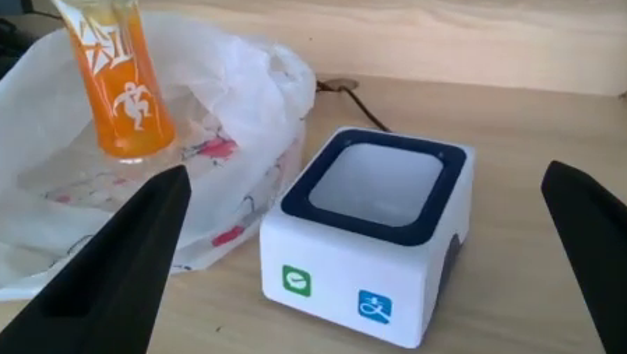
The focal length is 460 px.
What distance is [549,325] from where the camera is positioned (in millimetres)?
253

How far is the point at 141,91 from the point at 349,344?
28.8 centimetres

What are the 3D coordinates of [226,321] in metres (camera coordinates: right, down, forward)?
(-0.052, 0.087, 0.276)

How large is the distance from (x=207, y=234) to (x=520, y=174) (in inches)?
10.35

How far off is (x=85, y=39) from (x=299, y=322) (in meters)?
0.28

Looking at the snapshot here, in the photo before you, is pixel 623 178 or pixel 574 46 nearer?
pixel 623 178

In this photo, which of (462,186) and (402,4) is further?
(402,4)

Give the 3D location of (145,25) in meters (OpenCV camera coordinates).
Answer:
(-0.167, -0.150, 0.475)

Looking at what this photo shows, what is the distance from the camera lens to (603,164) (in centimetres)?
38.9

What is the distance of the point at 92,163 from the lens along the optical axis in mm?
458

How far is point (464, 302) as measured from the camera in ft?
0.90

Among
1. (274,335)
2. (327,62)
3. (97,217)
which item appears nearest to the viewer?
(274,335)

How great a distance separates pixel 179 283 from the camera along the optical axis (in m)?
0.30

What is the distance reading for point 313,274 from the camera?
253 millimetres

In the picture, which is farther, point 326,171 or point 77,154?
point 77,154

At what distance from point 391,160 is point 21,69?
329mm

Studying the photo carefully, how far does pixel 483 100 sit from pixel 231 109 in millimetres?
282

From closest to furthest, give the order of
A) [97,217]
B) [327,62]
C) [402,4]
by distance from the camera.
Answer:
[97,217], [402,4], [327,62]

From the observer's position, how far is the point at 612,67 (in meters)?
0.50

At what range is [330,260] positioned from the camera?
24.4 centimetres

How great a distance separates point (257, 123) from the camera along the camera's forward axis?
1.478 feet

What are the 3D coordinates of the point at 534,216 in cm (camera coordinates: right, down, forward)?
(16.6, 3.0, 33.7)

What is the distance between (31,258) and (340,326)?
0.727 feet
